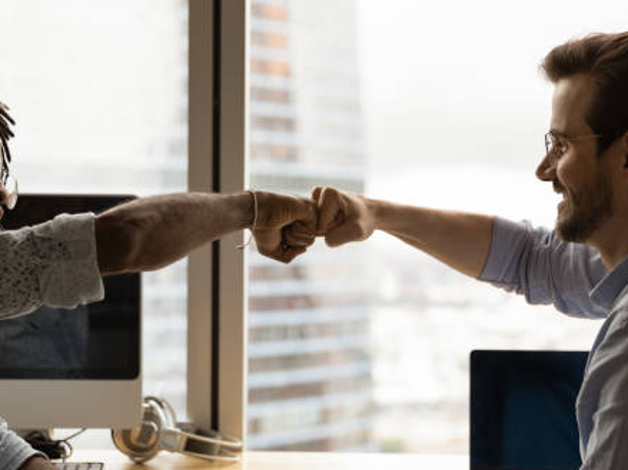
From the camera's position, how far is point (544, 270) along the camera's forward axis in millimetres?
2053

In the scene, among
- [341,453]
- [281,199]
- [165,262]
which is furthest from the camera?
[341,453]

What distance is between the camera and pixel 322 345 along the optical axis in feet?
8.58

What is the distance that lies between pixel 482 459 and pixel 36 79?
1681 mm

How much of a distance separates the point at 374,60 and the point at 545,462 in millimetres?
1258

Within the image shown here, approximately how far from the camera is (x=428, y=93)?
2.58 meters

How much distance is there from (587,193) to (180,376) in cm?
145

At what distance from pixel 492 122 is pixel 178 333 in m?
1.14

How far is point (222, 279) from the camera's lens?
8.15 ft

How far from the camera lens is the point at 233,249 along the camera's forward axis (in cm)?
247

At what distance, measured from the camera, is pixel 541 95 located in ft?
8.40

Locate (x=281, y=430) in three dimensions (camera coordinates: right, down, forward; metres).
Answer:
(-0.10, 0.60, 2.61)

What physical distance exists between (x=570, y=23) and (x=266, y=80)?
3.00 feet

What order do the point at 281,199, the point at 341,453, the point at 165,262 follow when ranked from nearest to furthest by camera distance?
the point at 165,262 → the point at 281,199 → the point at 341,453

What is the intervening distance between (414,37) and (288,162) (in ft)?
1.75

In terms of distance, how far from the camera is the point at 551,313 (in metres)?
2.60

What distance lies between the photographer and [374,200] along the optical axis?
2177 millimetres

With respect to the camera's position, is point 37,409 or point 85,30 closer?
point 37,409

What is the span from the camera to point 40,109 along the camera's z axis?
256cm

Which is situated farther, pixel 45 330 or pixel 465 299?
pixel 465 299

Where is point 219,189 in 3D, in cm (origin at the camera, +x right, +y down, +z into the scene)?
(-28, -13, 249)

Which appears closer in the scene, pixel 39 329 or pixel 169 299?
pixel 39 329

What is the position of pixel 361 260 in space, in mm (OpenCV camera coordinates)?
(144, 79, 2610)
